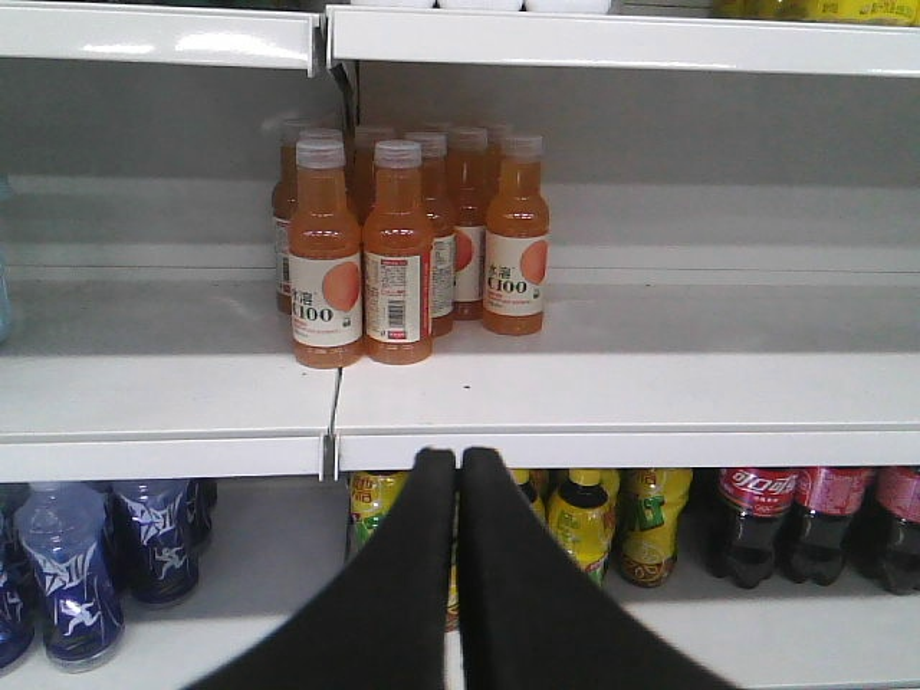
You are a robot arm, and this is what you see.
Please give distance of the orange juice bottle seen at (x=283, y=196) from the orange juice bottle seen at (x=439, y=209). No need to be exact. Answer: 0.16 m
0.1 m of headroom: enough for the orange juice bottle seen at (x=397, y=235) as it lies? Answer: Nope
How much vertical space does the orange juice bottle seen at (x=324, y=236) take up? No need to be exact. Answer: 0.19 m
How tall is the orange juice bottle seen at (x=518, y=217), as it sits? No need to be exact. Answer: 0.19 m
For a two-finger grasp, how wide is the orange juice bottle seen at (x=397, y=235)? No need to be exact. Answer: 0.06 m
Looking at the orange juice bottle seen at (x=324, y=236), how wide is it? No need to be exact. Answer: 0.06 m
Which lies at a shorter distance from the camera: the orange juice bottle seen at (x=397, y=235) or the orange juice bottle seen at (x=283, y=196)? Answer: The orange juice bottle seen at (x=397, y=235)
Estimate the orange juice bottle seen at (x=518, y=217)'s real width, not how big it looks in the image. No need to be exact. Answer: 0.06 m
